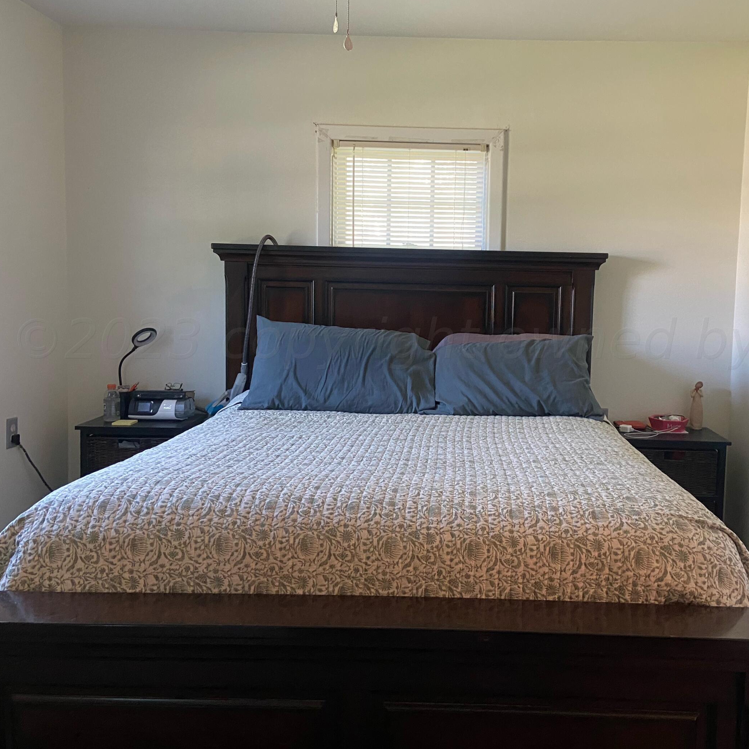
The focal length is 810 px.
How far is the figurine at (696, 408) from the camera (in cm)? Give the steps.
Opposite edges: (698, 381), (696, 430)
Physical size ≈ 21.2 cm
Size in pixels = sqrt((698 - 696)^2 + (430 - 381)^2) = 49 px
Distance from the camera = focal length * physical size / size in pixels = 810 * 21.2 / 49 = 350.4 cm
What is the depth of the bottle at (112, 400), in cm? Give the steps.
Opposite edges: (112, 383), (112, 421)
Physical size ≈ 15.8 cm
Size in pixels = 421 - 383 = 38 px
Distance from the camera = focal length * physical size / size in pixels = 810 * 15.8 / 38 = 336.8 cm
